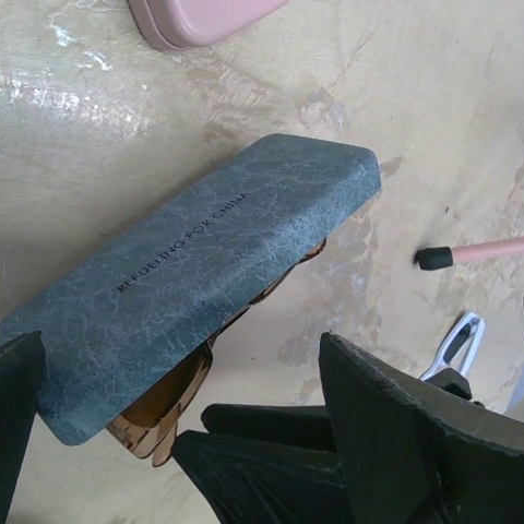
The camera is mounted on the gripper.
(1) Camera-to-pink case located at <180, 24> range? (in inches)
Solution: 7.1 inches
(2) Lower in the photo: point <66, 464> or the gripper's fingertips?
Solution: point <66, 464>
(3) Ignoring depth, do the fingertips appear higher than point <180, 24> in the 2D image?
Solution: no
